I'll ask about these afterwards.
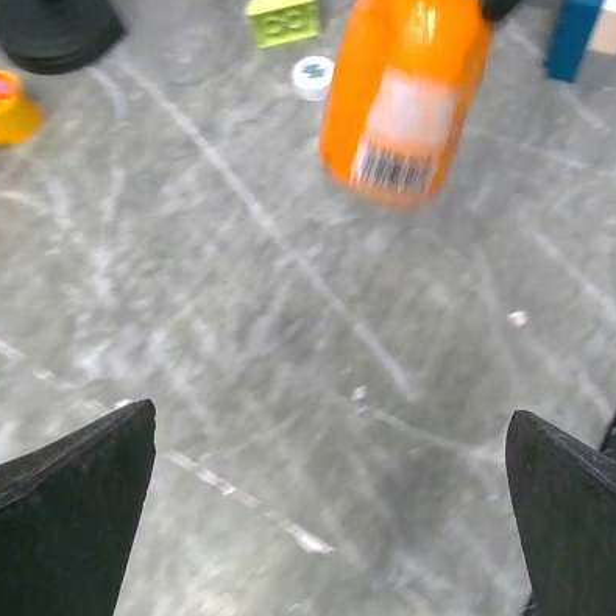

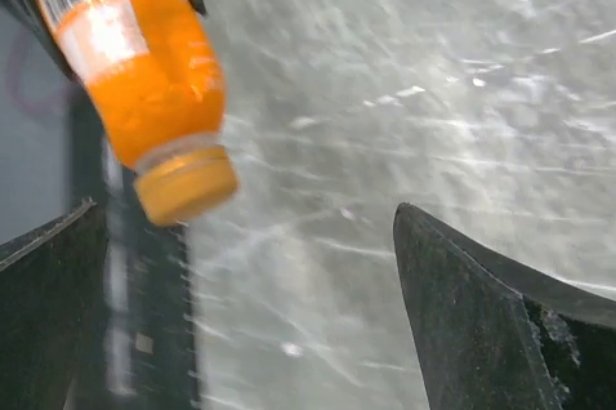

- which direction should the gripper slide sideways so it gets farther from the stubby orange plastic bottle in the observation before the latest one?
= left
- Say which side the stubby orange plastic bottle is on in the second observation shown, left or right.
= left
